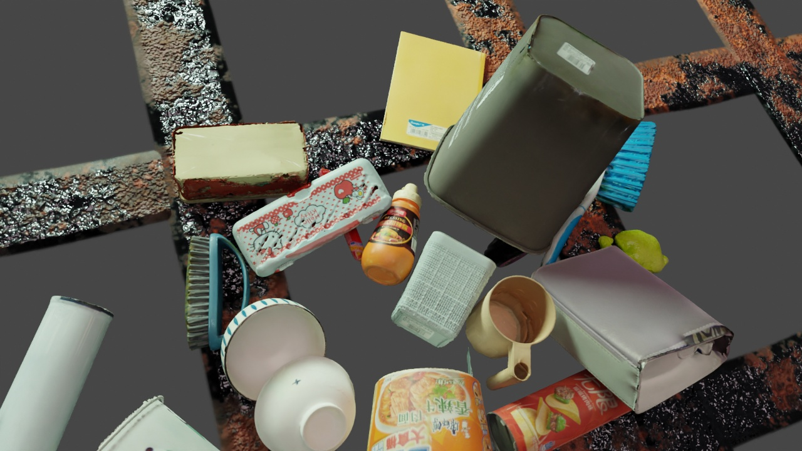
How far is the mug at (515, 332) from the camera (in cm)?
70.8
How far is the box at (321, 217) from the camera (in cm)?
73.8
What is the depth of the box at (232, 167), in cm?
74.9
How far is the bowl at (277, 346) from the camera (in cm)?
66.1
